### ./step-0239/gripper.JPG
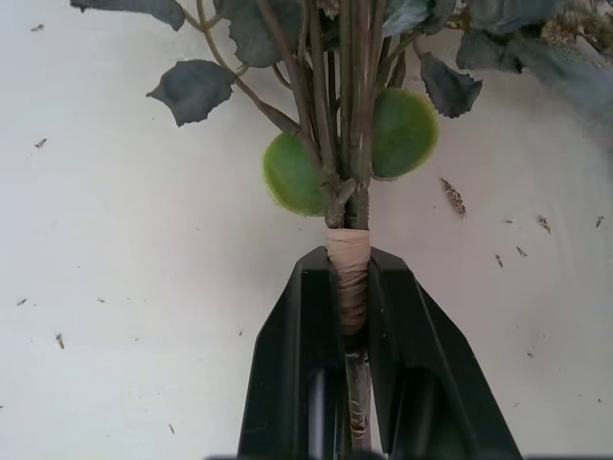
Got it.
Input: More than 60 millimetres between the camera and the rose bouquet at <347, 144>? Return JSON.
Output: {"value": true}
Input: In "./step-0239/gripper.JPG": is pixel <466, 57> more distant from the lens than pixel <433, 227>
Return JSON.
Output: {"value": false}
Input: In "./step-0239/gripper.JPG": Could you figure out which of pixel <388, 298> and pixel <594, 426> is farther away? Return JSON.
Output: {"value": "pixel <594, 426>"}
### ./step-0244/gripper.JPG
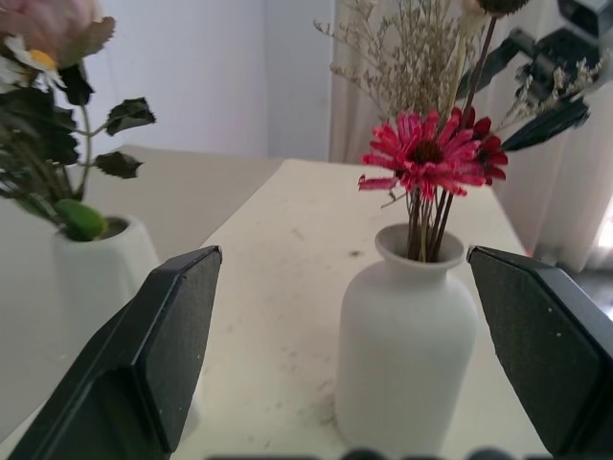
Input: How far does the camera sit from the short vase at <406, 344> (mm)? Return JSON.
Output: {"value_mm": 186}
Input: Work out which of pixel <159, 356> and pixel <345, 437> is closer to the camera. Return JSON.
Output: {"value": "pixel <159, 356>"}
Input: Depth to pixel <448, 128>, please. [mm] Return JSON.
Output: {"value_mm": 168}
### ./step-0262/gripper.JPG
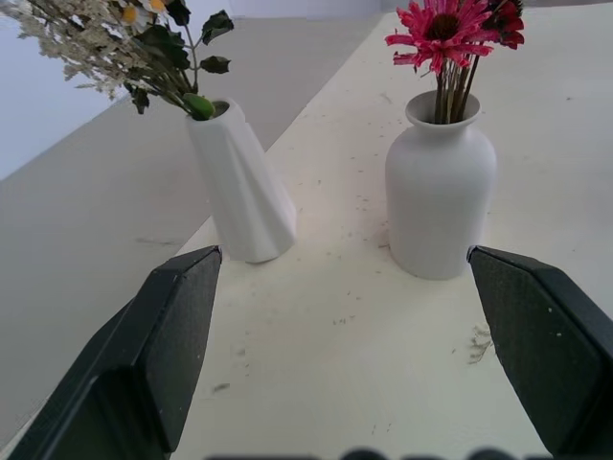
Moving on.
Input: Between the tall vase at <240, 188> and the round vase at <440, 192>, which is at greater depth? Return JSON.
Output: {"value": "tall vase"}
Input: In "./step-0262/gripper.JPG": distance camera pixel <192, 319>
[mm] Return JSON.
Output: {"value_mm": 80}
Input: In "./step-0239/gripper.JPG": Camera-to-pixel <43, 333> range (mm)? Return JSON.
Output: {"value_mm": 116}
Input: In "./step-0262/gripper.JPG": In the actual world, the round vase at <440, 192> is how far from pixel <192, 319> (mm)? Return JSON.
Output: {"value_mm": 202}
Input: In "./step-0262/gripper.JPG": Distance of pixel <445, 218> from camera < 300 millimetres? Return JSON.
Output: {"value": true}
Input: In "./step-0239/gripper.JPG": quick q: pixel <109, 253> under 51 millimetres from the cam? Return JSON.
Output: {"value": false}
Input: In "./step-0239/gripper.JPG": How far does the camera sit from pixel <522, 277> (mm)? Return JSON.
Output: {"value_mm": 128}
